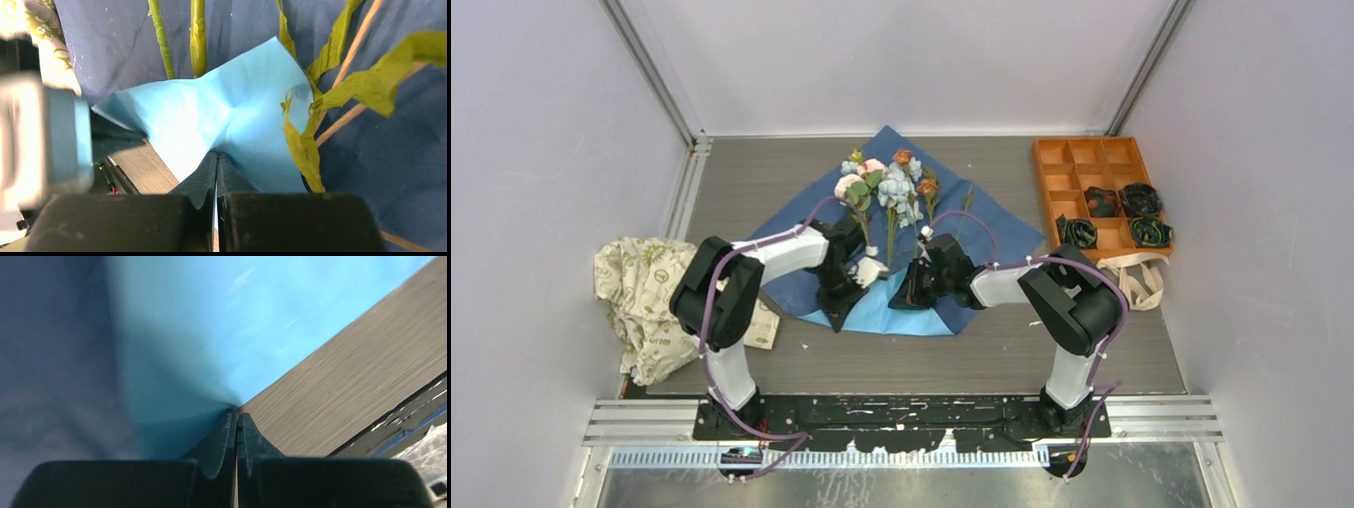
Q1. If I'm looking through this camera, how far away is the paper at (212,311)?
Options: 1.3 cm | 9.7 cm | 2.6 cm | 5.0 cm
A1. 9.7 cm

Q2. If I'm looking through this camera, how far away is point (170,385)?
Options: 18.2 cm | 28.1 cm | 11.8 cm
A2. 11.8 cm

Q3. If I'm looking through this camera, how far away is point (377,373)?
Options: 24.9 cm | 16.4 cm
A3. 16.4 cm

